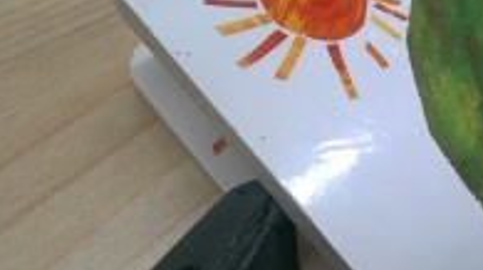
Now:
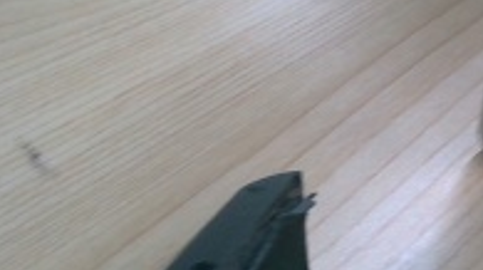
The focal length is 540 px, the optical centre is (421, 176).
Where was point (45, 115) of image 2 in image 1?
out of view
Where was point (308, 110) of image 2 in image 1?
[73, 118]
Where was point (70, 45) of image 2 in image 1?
out of view
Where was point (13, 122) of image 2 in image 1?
out of view
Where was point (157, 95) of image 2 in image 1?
out of view
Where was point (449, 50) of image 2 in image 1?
hidden
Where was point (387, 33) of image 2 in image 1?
hidden
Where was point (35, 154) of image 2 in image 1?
out of view
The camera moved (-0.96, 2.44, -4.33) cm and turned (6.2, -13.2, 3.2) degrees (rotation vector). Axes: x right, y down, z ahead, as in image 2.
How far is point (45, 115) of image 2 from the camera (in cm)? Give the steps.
In image 1: out of view, so can't triangulate
Depth ≈ 15.8 cm
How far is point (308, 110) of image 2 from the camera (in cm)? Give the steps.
In image 1: (73, 118)
Lens distortion: small
With the camera's turn undone = (73, 118) rotated by (-6.2, 13.2, -3.2) degrees = (229, 194)
Parallax in y = 194 - 110 = 84 px
Pixels from centre = 194 - 176 = 18 px
Depth = (focal length * move down - pixels from centre * move ahead) / parallax = (540 * 2.44 - 18 * (-4.33)) / 84 = (1317.6 - (-77.94)) / 84 = 1395.54 / 84 = 16.6 cm
